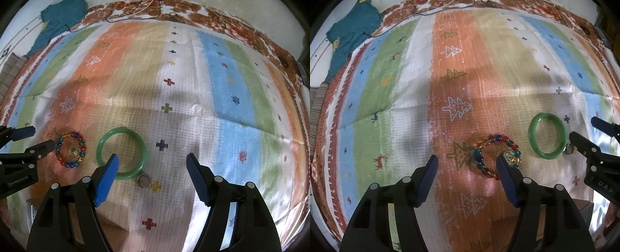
How far is the spot at pixel (91,81) from where the picture was taken? Measure in cm. Reply in plain English. Relative to the camera, the spot at pixel (91,81) sits at a depth of 20.5 cm.
How far away from the viewer does the spot at pixel (140,190) sit? Measure in cm. Reply in plain English. The camera depth at the spot at pixel (140,190) is 14.1 cm.
how far away is the spot at pixel (104,44) from the camera in this shot
Measure in cm. Reply in plain English. The spot at pixel (104,44) has a depth from the camera of 25.5 cm.
